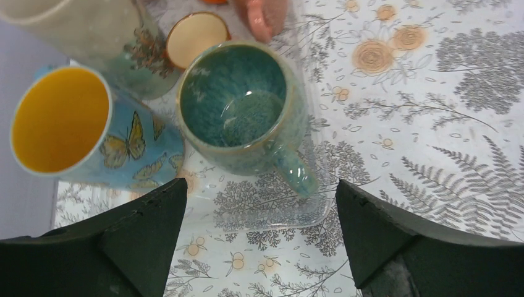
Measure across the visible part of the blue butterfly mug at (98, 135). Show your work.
Real span ~ 7.6 cm
Edges: (91, 184), (106, 81)
Span in pixels = sqrt((106 - 91)**2 + (184 - 81)**2) = 104 px
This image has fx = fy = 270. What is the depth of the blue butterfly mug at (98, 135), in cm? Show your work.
Depth = focal length * real span / span in pixels = 270 * 7.6 / 104 = 19.7 cm
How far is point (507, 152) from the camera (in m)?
0.229
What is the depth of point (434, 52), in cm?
26.3
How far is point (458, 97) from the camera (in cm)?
24.8
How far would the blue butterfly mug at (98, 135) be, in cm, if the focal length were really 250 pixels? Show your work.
Depth = focal length * real span / span in pixels = 250 * 7.6 / 104 = 18.3 cm
